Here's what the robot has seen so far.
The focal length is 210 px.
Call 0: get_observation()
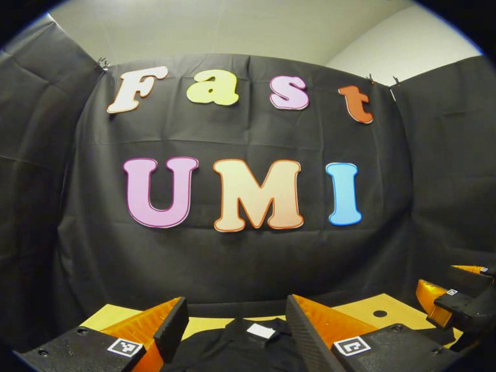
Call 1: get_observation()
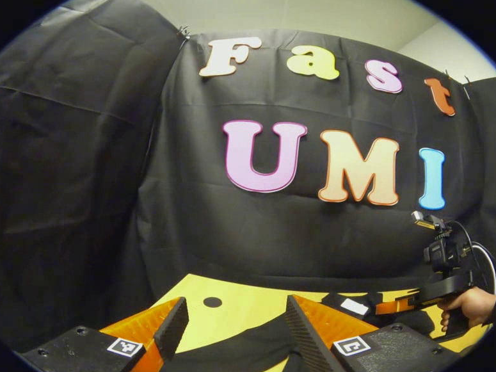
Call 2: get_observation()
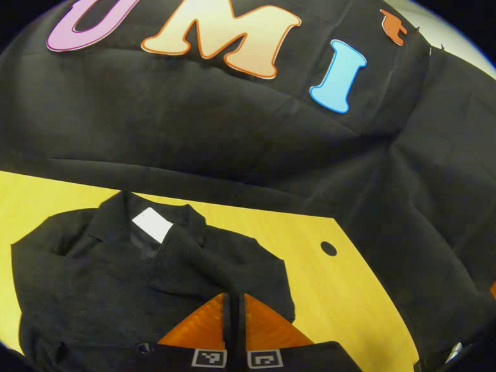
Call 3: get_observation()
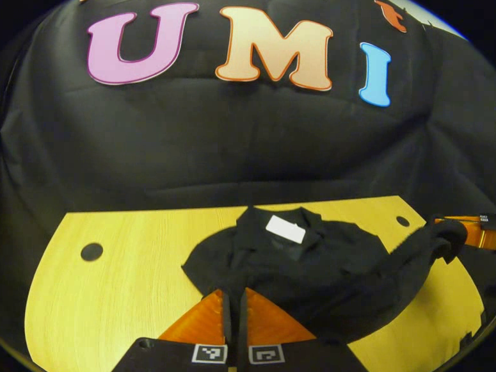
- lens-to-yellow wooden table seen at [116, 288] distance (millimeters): 237
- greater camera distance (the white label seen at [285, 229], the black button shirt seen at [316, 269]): white label
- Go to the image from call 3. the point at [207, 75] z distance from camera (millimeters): 432
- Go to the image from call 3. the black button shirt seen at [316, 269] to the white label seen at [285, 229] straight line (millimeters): 135
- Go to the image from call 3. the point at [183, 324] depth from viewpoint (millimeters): 74
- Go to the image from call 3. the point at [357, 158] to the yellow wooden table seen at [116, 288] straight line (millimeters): 840
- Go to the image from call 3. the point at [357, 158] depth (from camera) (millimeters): 696
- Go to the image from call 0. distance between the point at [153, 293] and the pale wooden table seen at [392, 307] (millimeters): 892
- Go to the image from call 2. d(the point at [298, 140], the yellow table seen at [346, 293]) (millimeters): 492
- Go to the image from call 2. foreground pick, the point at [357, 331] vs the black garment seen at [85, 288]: black garment seen at [85, 288]
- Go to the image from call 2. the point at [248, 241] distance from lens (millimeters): 366
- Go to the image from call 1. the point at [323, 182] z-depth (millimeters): 693
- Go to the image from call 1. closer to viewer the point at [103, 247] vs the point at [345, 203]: point at [103, 247]
